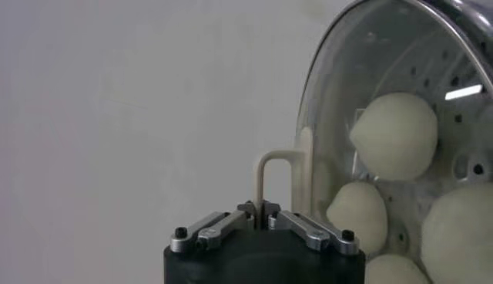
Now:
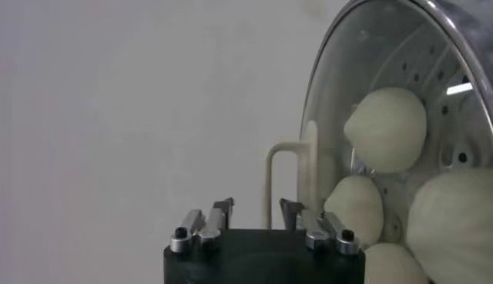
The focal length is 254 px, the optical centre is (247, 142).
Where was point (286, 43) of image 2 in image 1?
[286, 43]
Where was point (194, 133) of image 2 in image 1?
[190, 133]
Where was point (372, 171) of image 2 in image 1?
[375, 178]
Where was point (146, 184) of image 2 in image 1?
[140, 185]
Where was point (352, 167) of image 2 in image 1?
[353, 174]
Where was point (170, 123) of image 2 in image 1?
[166, 123]
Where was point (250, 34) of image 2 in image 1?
[250, 33]
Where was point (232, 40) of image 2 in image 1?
[231, 39]
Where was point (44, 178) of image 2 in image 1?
[33, 178]
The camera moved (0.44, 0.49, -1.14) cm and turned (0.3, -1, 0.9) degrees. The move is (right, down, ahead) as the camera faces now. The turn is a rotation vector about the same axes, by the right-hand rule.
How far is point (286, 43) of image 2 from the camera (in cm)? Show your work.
Same point in image 1: (286, 43)
Lens distortion: small
Without the rotation = (286, 43) rotated by (-0.3, 1, -0.9) degrees = (289, 44)
Shift in x = 289 − 286 = 3 px, too small to triangulate
Depth by eye ≈ 54.8 cm
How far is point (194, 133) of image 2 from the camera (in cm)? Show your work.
Same point in image 1: (190, 133)
Lens distortion: small
Without the rotation = (190, 133) rotated by (-0.3, 1, -0.9) degrees = (195, 135)
Shift in y = 135 − 133 = 2 px, too small to triangulate
Depth by eye ≈ 53.7 cm
